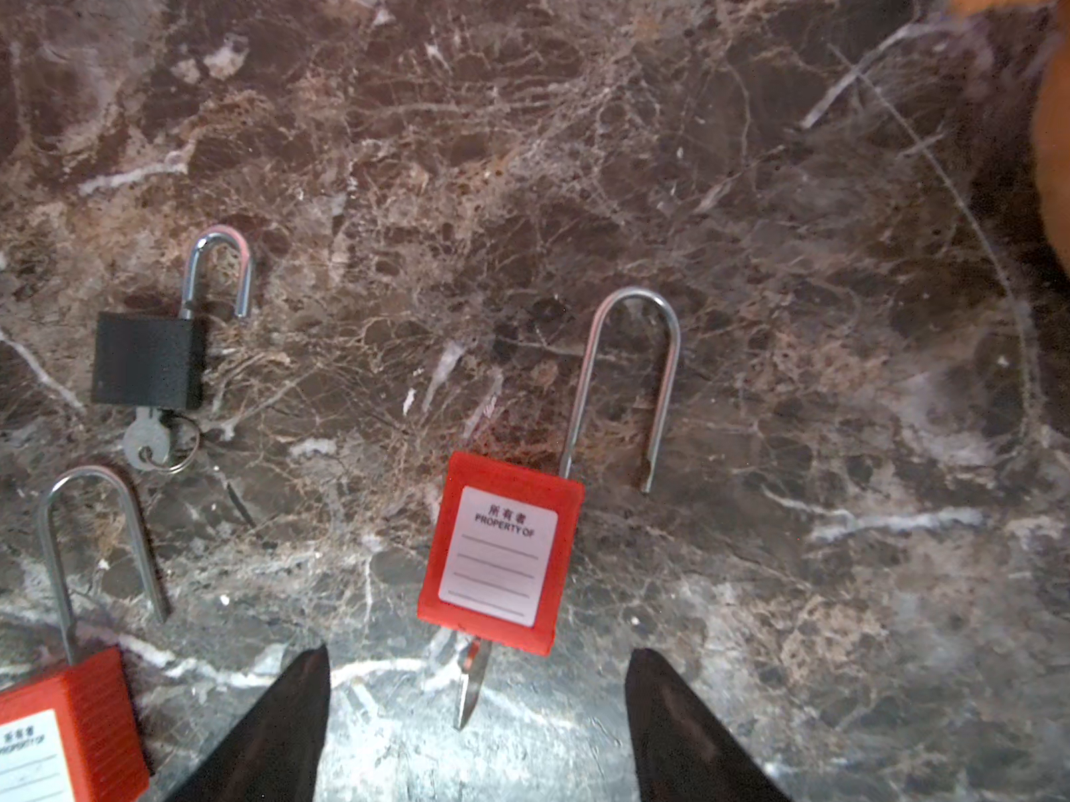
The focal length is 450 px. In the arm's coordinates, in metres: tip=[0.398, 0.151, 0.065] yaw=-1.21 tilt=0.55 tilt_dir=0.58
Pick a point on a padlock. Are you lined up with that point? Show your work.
Padlock: at (54, 742)
Spot straight below the gripper: (484, 614)
Offset right in the picture ≈ -0.133 m
Offset up in the picture ≈ -0.040 m
Picture right, in the arm's axes = (cos(yaw), sin(yaw)) = (cos(-1.21), sin(-1.21)) = (0.353, -0.936)
Picture up, in the arm's axes = (-sin(yaw), cos(yaw)) = (0.936, 0.353)
Move = offset right · picture right + offset up · picture up = -0.133 · (0.353, -0.936) + (-0.040) · (0.936, 0.353) = (-0.084, 0.110) m
New position = tip + move = (0.398, 0.151) + (-0.084, 0.110) = (0.314, 0.261) m
Length of the move = √((-0.084)² + 0.110²) = 0.138 m
Lined up (within 0.02 m)? 0.138 ≥ 0.02, so no
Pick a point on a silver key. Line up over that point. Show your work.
Silver key: at (148, 438)
Spot straight below the gripper: (484, 614)
Offset right in the picture ≈ -0.114 m
Offset up in the picture ≈ 0.046 m
Picture right, in the arm's axes = (cos(yaw), sin(yaw)) = (cos(-1.21), sin(-1.21)) = (0.353, -0.936)
Picture up, in the arm's axes = (-sin(yaw), cos(yaw)) = (0.936, 0.353)
Move = offset right · picture right + offset up · picture up = -0.114 · (0.353, -0.936) + 0.046 · (0.936, 0.353) = (0.003, 0.123) m
New position = tip + move = (0.398, 0.151) + (0.003, 0.123) = (0.401, 0.274) m
Length of the move = √(0.003² + 0.123²) = 0.123 m
Lined up already (within 0.02 m)? 0.123 ≥ 0.02, so no
